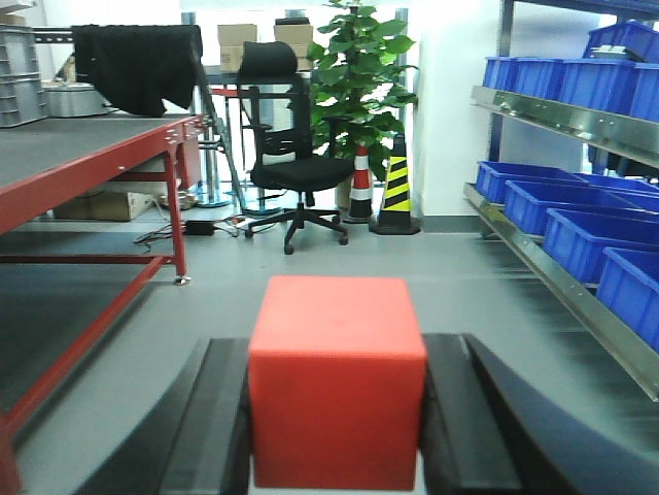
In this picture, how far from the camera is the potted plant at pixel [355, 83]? 324 cm.
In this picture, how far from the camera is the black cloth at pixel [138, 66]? 251 cm.
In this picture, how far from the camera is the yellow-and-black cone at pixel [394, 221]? 321 cm.
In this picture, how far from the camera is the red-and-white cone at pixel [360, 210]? 343 cm.
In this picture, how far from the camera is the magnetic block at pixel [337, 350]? 9 cm.
